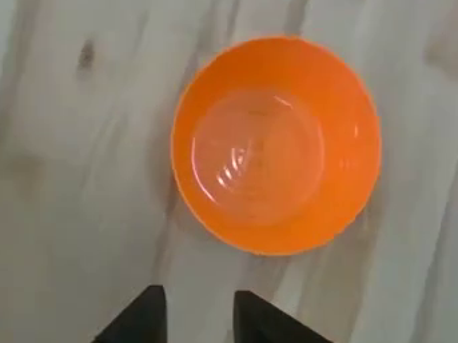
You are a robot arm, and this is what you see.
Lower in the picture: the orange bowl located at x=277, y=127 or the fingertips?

The fingertips.

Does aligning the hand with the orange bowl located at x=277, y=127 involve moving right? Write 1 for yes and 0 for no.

1

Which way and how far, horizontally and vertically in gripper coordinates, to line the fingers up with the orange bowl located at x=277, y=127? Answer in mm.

60 mm to the right; 24 mm up.

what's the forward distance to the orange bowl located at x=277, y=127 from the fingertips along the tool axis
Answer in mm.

Around 188 mm.

